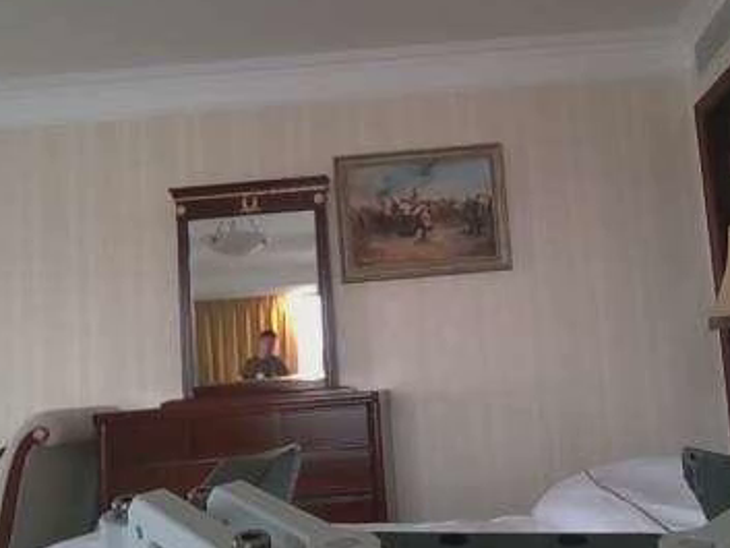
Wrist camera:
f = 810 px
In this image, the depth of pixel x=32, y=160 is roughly 3.95 metres.
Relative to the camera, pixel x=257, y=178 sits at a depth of 3.82 metres.
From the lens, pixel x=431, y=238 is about 3.69 metres away.
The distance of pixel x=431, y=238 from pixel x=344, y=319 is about 0.54 metres.
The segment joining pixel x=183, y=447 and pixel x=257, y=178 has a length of 1.27 metres.
